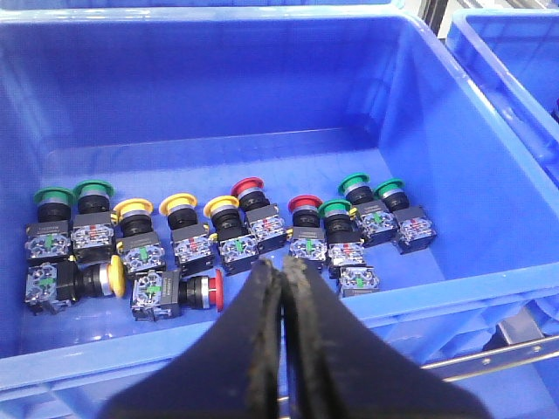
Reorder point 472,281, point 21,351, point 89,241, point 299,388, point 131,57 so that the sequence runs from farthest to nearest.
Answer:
1. point 131,57
2. point 89,241
3. point 21,351
4. point 472,281
5. point 299,388

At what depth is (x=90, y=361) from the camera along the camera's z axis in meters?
0.210

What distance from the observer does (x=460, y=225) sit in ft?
1.348

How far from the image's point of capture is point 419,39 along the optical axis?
444 millimetres

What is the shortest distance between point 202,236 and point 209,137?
0.537 feet

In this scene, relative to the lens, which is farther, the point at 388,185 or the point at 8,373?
the point at 388,185

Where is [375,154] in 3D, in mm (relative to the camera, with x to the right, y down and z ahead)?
(122, -45, 552)

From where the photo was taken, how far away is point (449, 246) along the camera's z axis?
0.432 metres

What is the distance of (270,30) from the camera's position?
43.9 centimetres

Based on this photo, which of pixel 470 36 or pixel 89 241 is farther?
pixel 470 36

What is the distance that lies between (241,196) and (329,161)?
136 millimetres

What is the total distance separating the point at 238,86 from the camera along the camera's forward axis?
0.485 meters

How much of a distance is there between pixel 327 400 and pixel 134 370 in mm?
188

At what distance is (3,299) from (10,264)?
3.2cm

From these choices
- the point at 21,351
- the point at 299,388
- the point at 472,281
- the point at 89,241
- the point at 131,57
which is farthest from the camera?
the point at 131,57

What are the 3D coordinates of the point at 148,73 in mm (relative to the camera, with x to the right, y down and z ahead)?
(-136, -121, 447)

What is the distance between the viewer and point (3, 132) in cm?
38.4

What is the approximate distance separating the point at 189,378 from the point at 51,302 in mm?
359

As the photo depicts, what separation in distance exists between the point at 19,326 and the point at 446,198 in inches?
15.88

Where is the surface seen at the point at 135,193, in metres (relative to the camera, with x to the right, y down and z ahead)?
(-0.159, 0.004, 0.471)

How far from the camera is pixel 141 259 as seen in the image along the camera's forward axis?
39.2 centimetres

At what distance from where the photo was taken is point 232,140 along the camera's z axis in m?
0.540

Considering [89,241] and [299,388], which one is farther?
[89,241]
